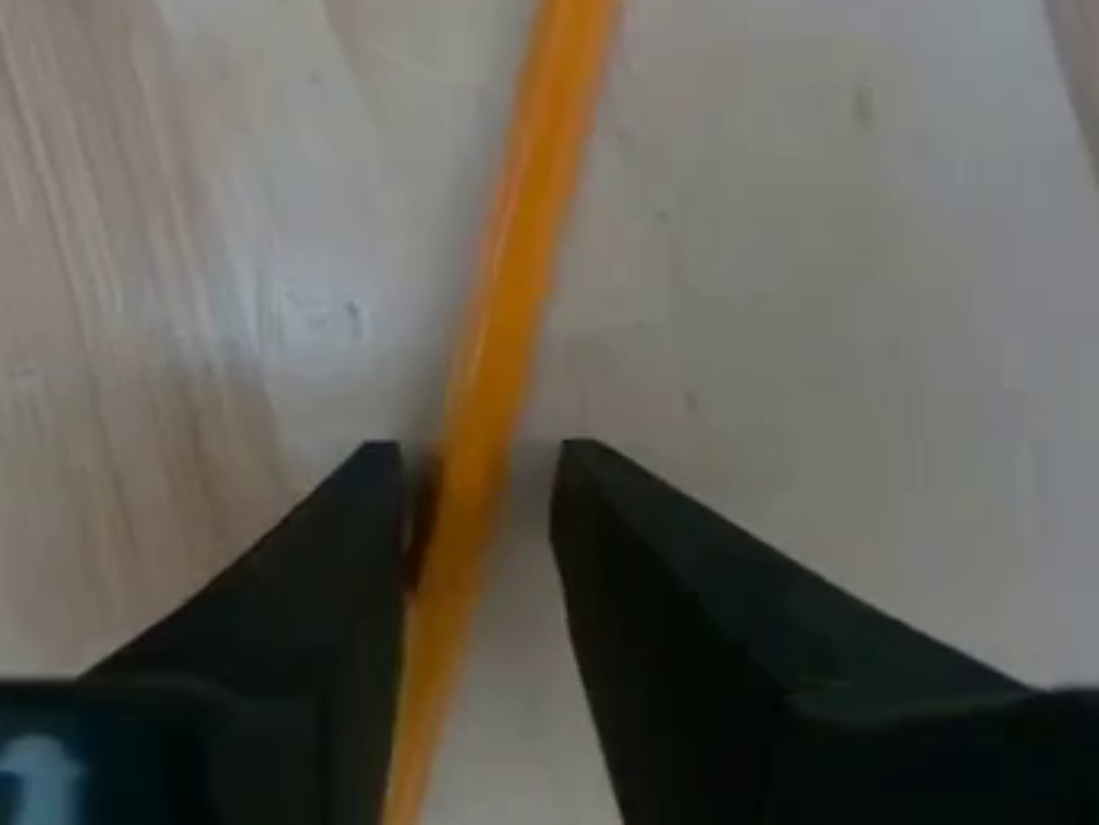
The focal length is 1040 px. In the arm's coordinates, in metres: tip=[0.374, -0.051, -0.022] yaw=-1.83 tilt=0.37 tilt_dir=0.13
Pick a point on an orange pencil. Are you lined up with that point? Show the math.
Orange pencil: at (501, 281)
Spot straight below the gripper: (493, 490)
Gap right in the image ≈ 0.001 m
Gap up in the image ≈ 0.022 m
Image right, in the arm's axes = (cos(yaw), sin(yaw)) = (cos(-1.83), sin(-1.83)) = (-0.256, -0.967)
Image up, in the arm's axes = (-sin(yaw), cos(yaw)) = (0.967, -0.256)
Move = gap right · image right + gap up · image up = 0.001 · (-0.256, -0.967) + 0.022 · (0.967, -0.256) = (0.021, -0.007) m
New position = tip + move = (0.374, -0.051) + (0.021, -0.007) = (0.395, -0.058) m
Length of the move = √(0.021² + (-0.007)²) = 0.022 m
Lined up (within 0.02 m)? 0.022 ≥ 0.02, so no
